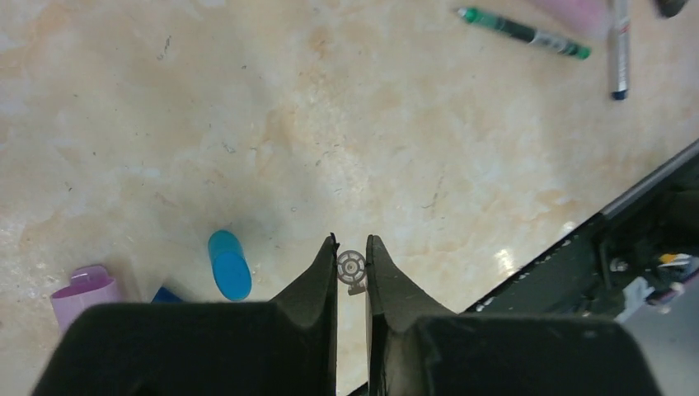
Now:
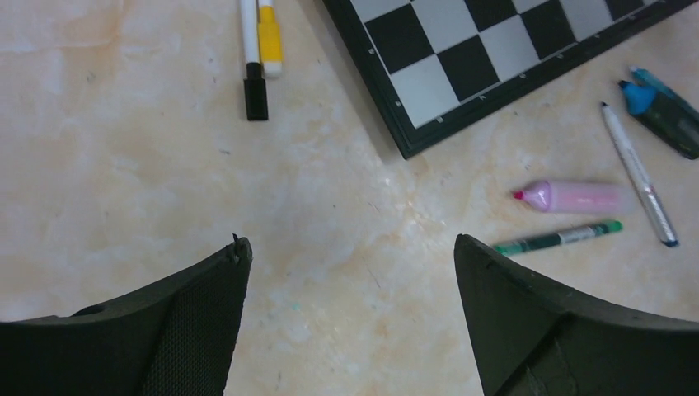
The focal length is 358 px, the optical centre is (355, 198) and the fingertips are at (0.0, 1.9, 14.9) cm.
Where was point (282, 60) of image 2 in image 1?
out of view
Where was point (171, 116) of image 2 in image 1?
out of view
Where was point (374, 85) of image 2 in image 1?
out of view
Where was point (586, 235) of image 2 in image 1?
[558, 43]
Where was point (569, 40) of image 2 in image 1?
out of view
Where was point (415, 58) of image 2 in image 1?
out of view
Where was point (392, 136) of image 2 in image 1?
out of view
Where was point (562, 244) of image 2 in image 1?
[533, 42]
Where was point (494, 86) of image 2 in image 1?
out of view
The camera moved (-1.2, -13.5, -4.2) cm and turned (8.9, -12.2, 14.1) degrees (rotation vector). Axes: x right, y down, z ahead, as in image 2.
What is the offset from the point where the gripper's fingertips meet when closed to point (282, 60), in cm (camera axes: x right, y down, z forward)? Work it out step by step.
Match in image 1: out of view, so can't triangulate
Estimated depth ≈ 21.5 cm
Right of the camera = (x − centre x) × depth ÷ focal length = (282 − 355) × 21.5 ÷ 358 = -4.4 cm
Down from the camera = (y − centre y) × depth ÷ focal length = (60 − 198) × 21.5 ÷ 358 = -8.3 cm
Offset = (right, down, depth) − fingertips = (-4.4, -8.3, 21.5) − (0.0, 1.9, 14.9) = (-4.4, -10.2, 6.6) cm
Would closing now pinch that exact spot? no
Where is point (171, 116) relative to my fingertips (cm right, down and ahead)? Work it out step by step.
Match in image 1: out of view, so can't triangulate
Estimated depth ≈ 21.0 cm
Right of the camera = (x − centre x) × depth ÷ focal length = (171 − 355) × 21.0 ÷ 358 = -10.8 cm
Down from the camera = (y − centre y) × depth ÷ focal length = (116 − 198) × 21.0 ÷ 358 = -4.8 cm
Offset = (right, down, depth) − fingertips = (-10.8, -4.8, 21.0) − (0.0, 1.9, 14.9) = (-10.8, -6.7, 6.1) cm
Would closing now pinch that exact spot? no
